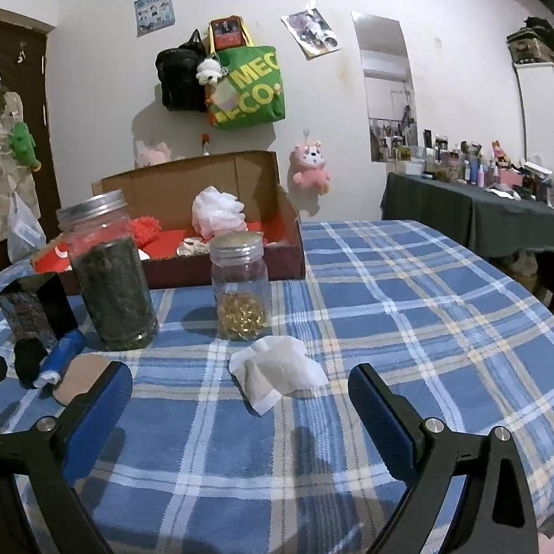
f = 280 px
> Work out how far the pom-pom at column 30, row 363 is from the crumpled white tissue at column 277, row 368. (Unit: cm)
around 18.9 cm
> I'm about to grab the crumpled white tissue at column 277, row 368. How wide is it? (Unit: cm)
around 4.7 cm
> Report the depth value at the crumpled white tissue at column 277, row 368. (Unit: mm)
around 163 mm
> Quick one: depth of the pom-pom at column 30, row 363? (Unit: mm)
around 170 mm
